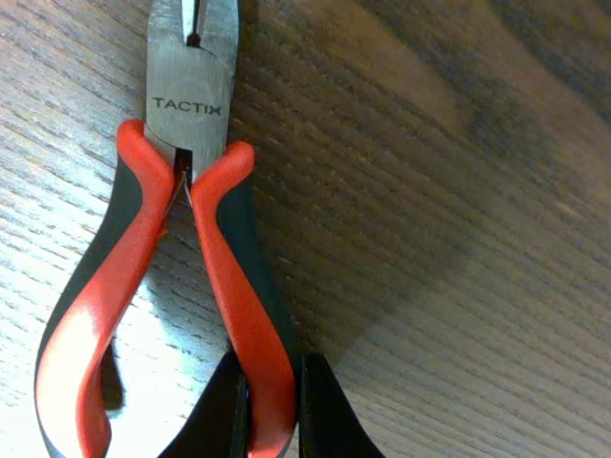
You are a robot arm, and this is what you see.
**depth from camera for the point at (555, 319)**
9.5 cm

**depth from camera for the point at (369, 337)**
9.5 cm

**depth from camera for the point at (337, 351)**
9.6 cm

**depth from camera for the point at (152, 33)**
6.3 cm

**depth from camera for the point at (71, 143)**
7.3 cm

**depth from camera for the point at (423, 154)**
7.8 cm

